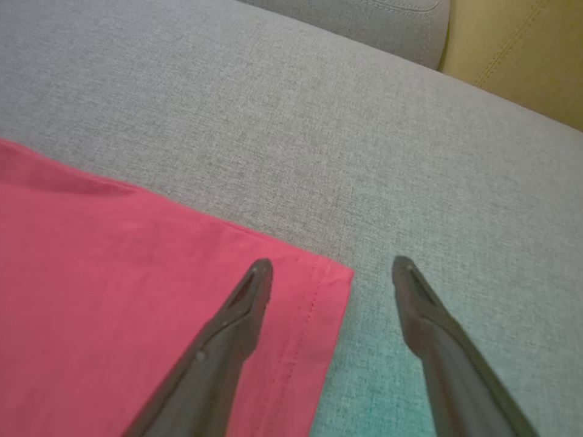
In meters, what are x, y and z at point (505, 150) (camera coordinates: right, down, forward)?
(0.145, -0.047, 0.191)

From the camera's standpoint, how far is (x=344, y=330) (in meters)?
0.12

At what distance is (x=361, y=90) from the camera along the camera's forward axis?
19.5 centimetres

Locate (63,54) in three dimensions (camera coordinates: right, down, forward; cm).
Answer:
(-12.0, -8.6, 17.4)

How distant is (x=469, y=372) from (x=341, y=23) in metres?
0.40

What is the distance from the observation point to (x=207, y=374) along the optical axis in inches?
2.59

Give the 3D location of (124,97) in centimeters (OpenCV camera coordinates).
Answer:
(-8.2, -6.0, 16.2)

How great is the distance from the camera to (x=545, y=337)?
0.416 ft

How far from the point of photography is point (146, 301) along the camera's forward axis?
0.373 ft

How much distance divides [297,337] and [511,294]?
111 mm

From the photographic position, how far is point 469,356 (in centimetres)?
6.1

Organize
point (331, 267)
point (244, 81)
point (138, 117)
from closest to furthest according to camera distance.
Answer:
point (331, 267) < point (138, 117) < point (244, 81)

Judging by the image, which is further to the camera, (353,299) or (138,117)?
(138,117)

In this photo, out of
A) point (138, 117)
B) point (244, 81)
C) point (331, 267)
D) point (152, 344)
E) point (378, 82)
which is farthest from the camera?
point (378, 82)

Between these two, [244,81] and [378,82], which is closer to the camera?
[244,81]

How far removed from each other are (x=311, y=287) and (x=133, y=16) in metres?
0.20

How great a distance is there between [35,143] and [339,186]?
0.14 metres

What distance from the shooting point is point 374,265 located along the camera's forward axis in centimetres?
13.3

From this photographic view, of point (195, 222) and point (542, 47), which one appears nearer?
point (195, 222)

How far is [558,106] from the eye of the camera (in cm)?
30.9

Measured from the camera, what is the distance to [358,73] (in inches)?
8.07

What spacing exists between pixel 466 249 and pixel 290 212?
9.2cm

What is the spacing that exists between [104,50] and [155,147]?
78mm
